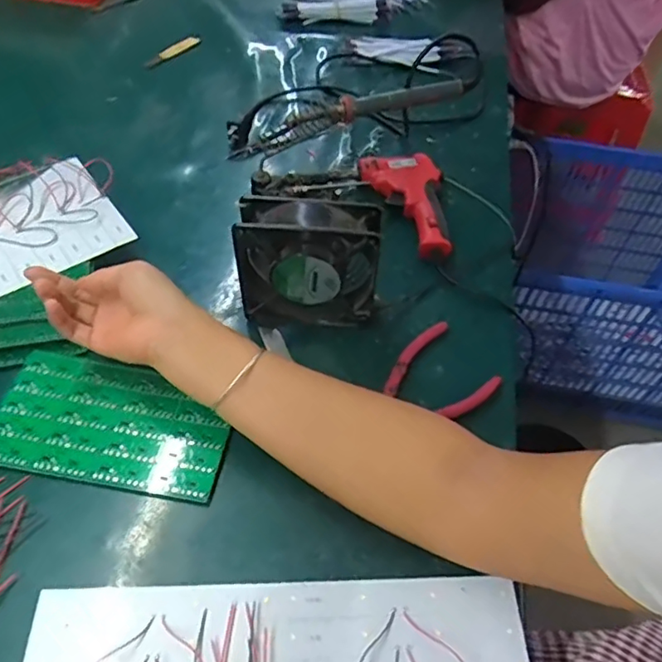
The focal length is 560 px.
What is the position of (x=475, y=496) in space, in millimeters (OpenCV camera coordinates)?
(90, 103, 350)

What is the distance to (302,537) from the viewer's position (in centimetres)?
42.0

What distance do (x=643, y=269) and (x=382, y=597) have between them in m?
1.359

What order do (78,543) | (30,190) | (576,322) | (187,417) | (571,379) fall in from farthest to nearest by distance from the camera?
1. (571,379)
2. (576,322)
3. (30,190)
4. (187,417)
5. (78,543)

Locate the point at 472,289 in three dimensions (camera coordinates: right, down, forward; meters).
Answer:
(0.144, -0.043, 0.572)

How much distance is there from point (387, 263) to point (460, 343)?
0.380 feet

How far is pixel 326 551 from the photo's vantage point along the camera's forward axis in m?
0.412

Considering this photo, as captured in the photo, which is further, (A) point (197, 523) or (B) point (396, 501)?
(A) point (197, 523)

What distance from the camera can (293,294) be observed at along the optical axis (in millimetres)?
504

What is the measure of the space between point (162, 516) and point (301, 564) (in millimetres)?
110

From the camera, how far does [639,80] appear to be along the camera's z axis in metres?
1.478

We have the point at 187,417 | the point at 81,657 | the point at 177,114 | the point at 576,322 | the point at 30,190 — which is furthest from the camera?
the point at 576,322

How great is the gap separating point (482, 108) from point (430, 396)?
482 millimetres

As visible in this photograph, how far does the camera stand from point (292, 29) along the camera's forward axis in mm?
896

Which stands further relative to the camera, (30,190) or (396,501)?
(30,190)

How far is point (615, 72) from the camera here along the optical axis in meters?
1.256

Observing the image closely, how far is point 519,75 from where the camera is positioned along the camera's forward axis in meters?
1.312

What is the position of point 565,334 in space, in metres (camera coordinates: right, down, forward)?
(0.478, 0.008, 1.147)

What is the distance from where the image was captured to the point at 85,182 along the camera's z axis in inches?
23.63

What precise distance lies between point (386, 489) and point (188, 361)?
168 mm

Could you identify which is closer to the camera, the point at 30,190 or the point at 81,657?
the point at 81,657

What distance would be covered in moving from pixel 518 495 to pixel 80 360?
375mm

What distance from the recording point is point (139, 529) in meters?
0.413
